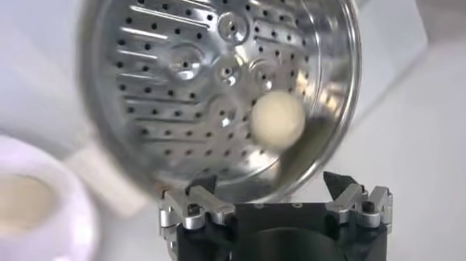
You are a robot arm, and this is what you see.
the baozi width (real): 72 millimetres.
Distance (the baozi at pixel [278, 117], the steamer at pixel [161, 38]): 156 millimetres.
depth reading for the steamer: 286 millimetres.
